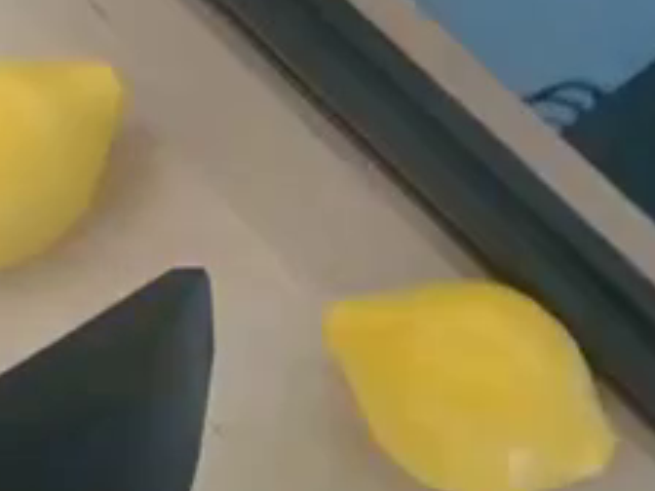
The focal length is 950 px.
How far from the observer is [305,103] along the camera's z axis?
0.23 m

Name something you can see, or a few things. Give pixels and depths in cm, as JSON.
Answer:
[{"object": "black frame rail", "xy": [311, 27], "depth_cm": 22.1}]

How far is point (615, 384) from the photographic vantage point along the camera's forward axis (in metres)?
0.22

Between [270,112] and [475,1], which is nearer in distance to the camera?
[270,112]

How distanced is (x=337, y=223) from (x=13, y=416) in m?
0.16

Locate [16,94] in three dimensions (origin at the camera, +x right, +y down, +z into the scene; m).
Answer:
(-0.066, -0.032, 0.203)

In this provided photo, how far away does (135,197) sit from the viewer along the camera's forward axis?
0.23 meters

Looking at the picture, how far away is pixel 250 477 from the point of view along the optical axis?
8.51 inches

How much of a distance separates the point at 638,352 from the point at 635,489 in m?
0.03

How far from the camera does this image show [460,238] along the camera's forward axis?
225 millimetres

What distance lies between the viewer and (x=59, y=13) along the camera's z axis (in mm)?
239

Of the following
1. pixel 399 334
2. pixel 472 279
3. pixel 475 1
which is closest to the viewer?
pixel 399 334

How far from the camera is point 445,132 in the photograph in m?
0.21

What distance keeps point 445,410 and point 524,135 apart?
0.219 ft

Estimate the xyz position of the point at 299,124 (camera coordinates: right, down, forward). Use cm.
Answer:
(-0.7, -3.0, 23.2)

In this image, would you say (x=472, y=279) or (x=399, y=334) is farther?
(x=472, y=279)

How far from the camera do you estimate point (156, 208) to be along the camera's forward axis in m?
0.23

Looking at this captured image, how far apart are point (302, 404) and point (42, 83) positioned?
0.09 meters
